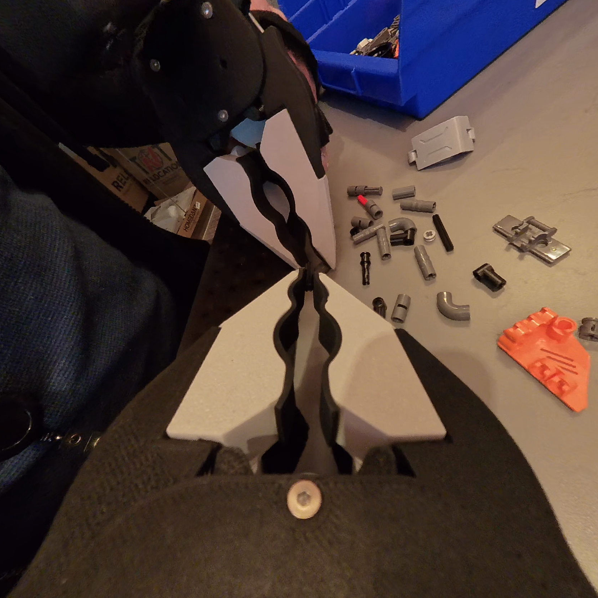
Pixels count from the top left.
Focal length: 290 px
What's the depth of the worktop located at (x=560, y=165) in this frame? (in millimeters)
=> approximately 170 millimeters
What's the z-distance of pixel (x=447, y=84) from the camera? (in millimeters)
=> approximately 238 millimeters
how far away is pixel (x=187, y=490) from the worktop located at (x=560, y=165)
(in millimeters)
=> approximately 243 millimeters
